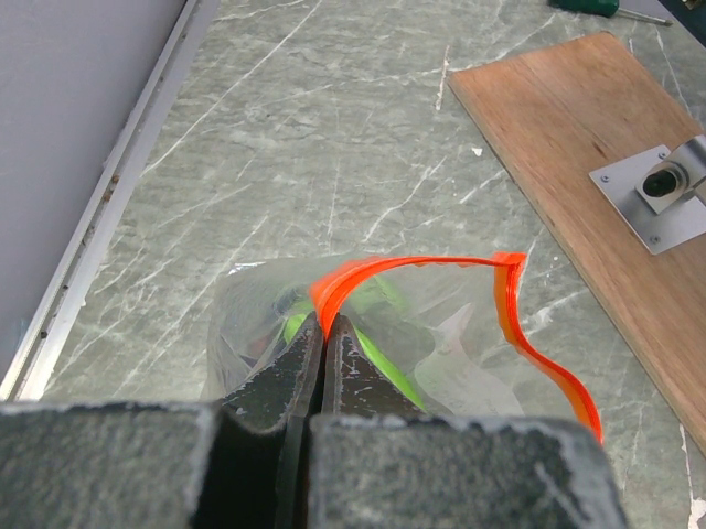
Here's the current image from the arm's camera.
Q: What's the depth to the point at <655, 69>?
A: 56.1 cm
Q: How much further away from here is the point at <224, 174> than the point at <244, 323>?
A: 6.7 cm
Q: Compute the norm of the vector from the point at <1, 299> to the point at <278, 100>.
A: 31.6 cm
Q: Is the point at <590, 391> at a shallower depth than the point at <386, 79>? (yes/no)
A: Yes
Q: The point at <278, 100> vs the point at <1, 299>, which is nearer the lens?
A: The point at <1, 299>
Q: how far is it the point at <386, 79> to the point at <244, 323>
A: 31.5 cm
